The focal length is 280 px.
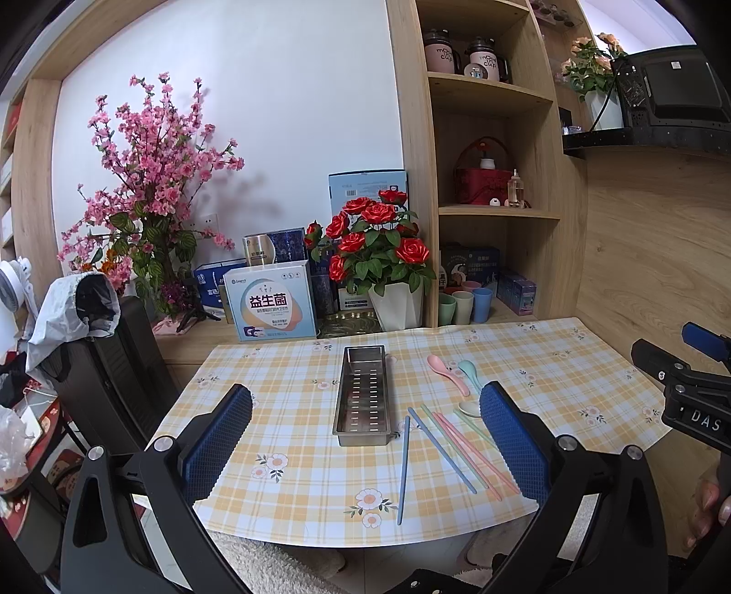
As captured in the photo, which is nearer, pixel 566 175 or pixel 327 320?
pixel 566 175

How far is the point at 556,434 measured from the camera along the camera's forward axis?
388 millimetres

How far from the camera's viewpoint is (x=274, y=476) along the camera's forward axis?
15.20 inches

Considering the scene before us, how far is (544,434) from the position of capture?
70 millimetres

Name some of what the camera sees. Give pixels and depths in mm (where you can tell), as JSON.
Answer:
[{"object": "steel perforated tray", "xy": [364, 395], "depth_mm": 580}, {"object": "checked tablecloth", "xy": [293, 411], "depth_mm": 540}, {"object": "dark chair", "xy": [110, 362]}, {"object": "white carton", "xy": [274, 306], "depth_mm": 858}]

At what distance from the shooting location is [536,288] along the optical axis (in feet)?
2.852

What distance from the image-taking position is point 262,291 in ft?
2.742

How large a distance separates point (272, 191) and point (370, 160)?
393 mm

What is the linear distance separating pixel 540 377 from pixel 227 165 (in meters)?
1.109

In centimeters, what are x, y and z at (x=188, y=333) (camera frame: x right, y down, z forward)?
(-70.6, 12.0, 97.2)

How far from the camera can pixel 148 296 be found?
37.28 inches

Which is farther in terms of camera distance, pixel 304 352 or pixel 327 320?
pixel 327 320

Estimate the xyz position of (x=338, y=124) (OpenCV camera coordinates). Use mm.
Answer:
(-94, -672, 901)

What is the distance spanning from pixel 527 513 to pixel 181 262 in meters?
1.396

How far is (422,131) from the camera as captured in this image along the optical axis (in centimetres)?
62.7

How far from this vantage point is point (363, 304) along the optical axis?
1.063m

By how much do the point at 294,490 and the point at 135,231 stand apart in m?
1.029

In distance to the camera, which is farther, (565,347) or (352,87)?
(352,87)
